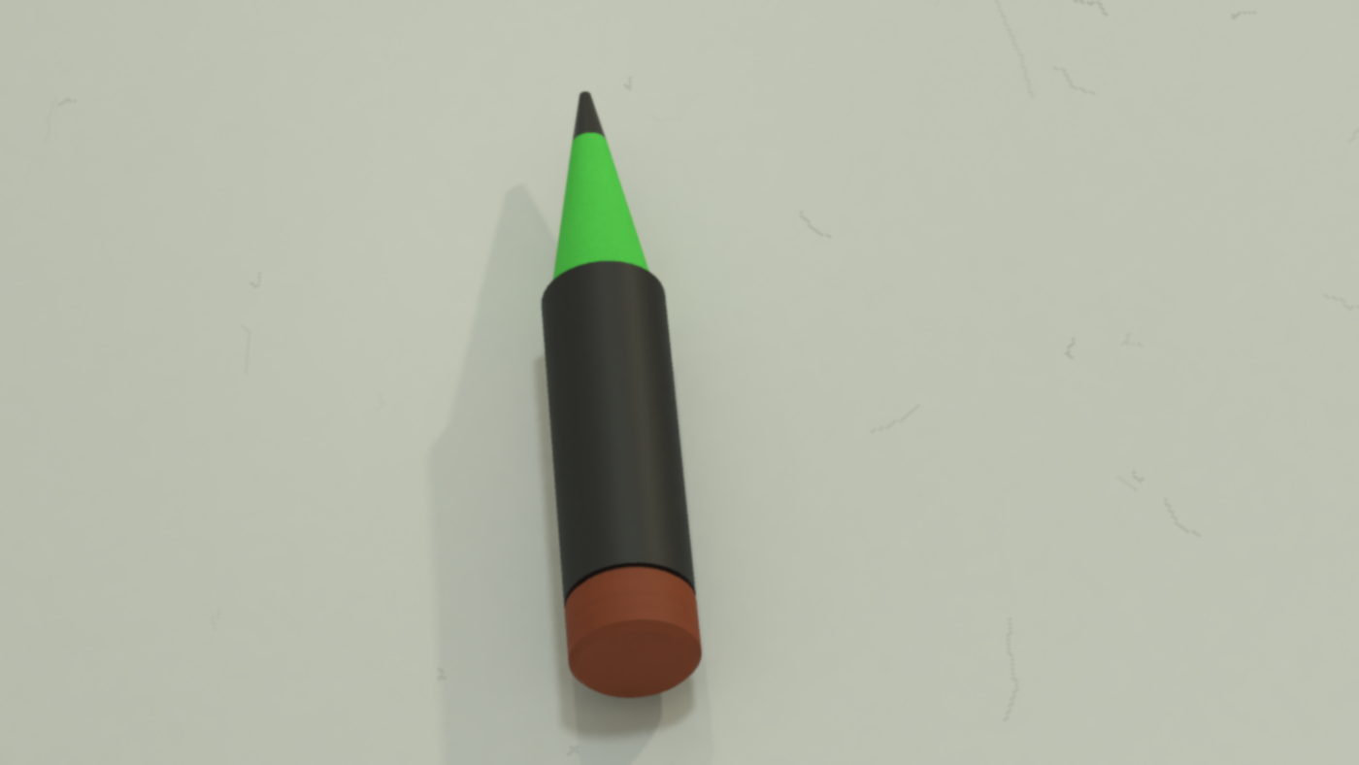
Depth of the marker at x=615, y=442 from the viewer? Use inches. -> 20.7 inches
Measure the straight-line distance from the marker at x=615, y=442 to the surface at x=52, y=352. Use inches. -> 3.5 inches
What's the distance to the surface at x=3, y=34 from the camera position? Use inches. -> 23.7 inches
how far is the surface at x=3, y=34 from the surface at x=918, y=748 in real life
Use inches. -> 7.4 inches
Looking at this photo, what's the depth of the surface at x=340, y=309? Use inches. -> 22.3 inches
